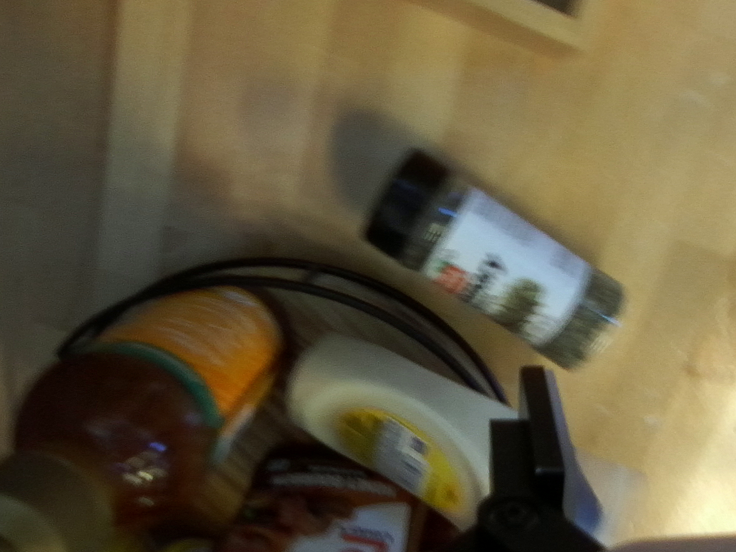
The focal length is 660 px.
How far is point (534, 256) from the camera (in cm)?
26.1
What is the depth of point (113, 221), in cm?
30.4
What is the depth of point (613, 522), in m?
0.353
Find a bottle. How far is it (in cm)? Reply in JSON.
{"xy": [444, 229], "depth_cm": 25.5}
